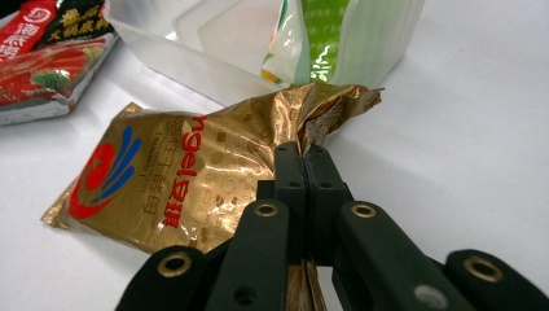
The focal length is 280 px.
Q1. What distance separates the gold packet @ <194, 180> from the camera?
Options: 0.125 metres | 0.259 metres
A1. 0.125 metres

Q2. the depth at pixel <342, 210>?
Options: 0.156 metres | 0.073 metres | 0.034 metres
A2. 0.073 metres

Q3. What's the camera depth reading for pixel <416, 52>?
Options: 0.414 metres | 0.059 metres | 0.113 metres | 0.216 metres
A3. 0.216 metres

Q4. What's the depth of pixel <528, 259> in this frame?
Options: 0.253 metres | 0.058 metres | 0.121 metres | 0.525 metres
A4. 0.121 metres

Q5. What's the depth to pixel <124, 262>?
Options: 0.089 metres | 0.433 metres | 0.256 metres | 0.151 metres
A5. 0.151 metres

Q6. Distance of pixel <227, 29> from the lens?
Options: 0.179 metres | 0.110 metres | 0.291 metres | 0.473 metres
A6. 0.179 metres

